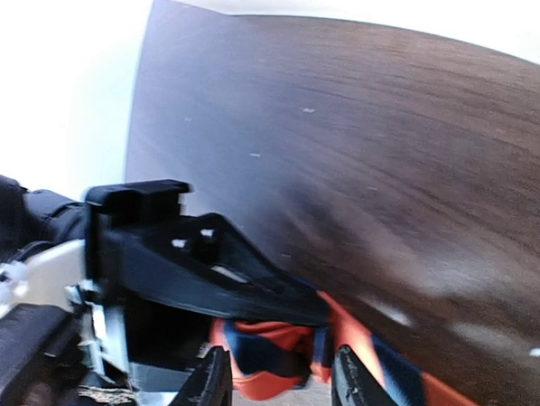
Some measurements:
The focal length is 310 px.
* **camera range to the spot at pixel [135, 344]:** 4.6 inches
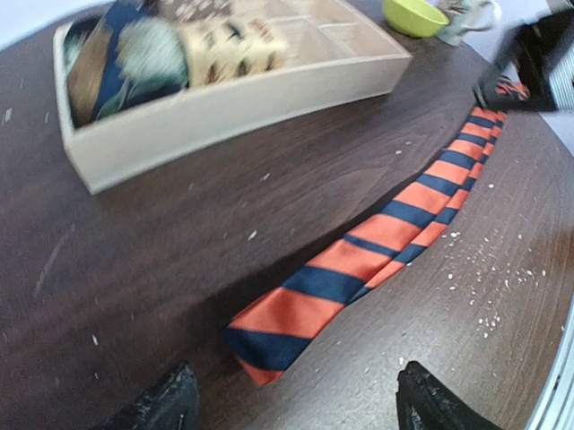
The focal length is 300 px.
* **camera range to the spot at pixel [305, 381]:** 6.4 inches
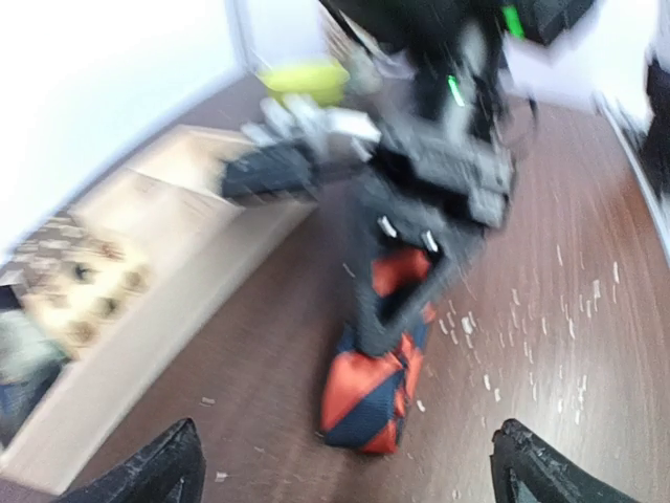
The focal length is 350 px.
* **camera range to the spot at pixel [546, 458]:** 2.6 inches
